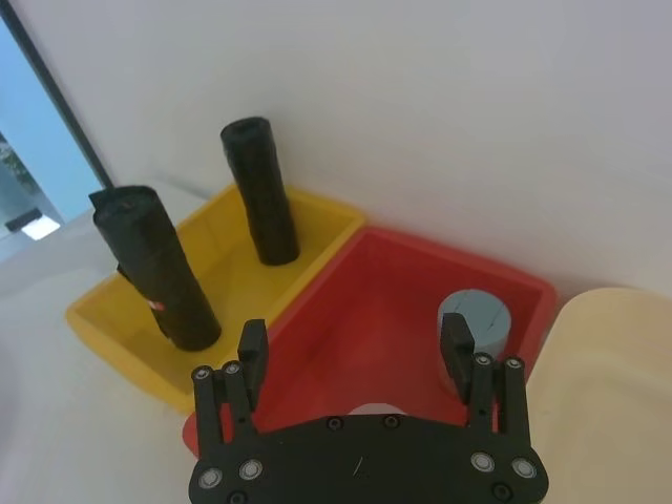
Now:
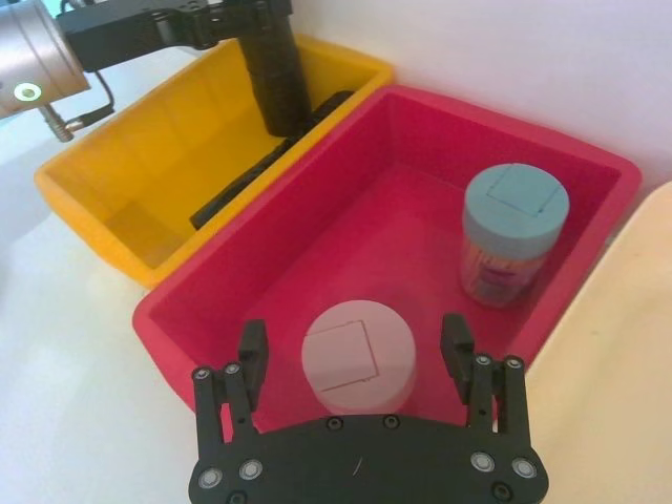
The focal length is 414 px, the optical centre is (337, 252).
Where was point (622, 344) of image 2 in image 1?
[567, 421]
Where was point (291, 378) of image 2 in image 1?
hidden
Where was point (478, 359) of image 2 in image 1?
on the gripper
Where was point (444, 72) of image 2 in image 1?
[406, 219]
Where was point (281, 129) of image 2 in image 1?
[274, 261]
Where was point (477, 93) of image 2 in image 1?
[432, 234]
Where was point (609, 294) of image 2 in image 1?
[551, 381]
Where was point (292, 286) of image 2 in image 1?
[299, 396]
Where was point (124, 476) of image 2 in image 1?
out of view
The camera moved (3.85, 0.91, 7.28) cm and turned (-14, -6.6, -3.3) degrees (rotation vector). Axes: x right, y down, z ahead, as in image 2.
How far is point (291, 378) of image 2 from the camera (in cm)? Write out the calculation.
In image 1: hidden, so can't triangulate
Depth ≈ 27.0 cm
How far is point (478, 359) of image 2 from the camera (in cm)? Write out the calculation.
In image 1: it moves with the camera, so can't triangulate
Depth ≈ 14.9 cm
